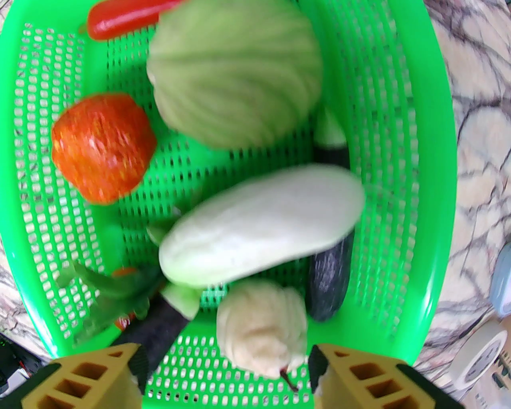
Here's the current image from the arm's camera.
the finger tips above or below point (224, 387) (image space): Above.
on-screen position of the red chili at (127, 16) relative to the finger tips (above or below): Above.
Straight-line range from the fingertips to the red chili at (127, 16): 8.4 inches.
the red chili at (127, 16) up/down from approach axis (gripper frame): 5.6 inches up.
